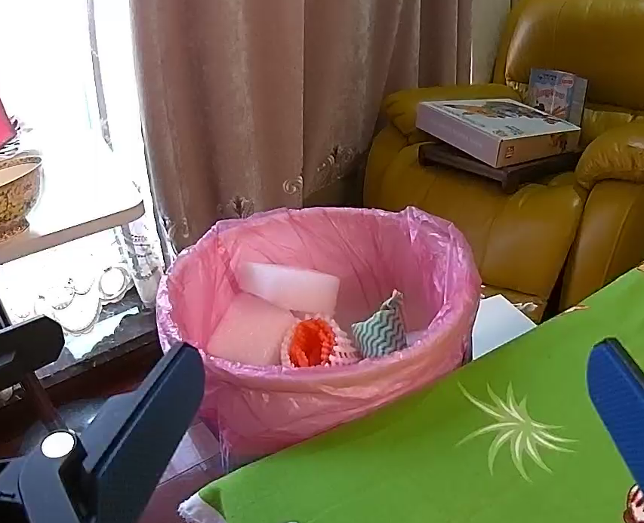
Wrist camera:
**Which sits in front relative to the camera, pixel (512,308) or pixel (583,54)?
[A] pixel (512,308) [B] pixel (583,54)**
[A] pixel (512,308)

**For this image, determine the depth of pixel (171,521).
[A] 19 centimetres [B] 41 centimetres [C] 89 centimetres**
[C] 89 centimetres

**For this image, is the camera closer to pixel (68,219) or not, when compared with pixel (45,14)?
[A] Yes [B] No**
[A] Yes

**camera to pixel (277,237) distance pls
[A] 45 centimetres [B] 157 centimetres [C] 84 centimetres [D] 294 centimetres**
[A] 45 centimetres

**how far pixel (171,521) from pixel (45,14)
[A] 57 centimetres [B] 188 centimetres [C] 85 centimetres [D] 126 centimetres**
[D] 126 centimetres

